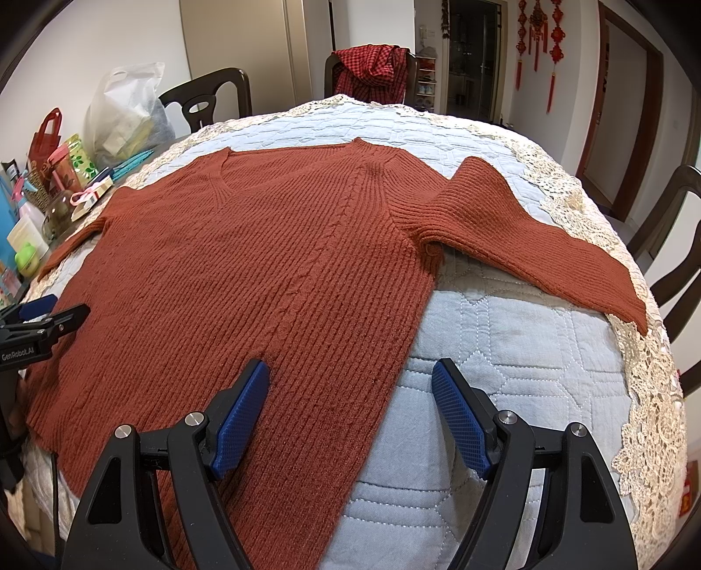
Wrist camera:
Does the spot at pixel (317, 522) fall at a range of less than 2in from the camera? Nope
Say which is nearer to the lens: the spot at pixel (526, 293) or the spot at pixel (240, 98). The spot at pixel (526, 293)
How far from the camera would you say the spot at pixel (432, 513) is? 2.9in
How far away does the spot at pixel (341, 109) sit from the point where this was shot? 17.3in
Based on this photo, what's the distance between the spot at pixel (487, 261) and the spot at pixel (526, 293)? 1.4in
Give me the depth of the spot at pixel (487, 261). 5.4in
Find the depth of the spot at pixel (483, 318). 5.2in
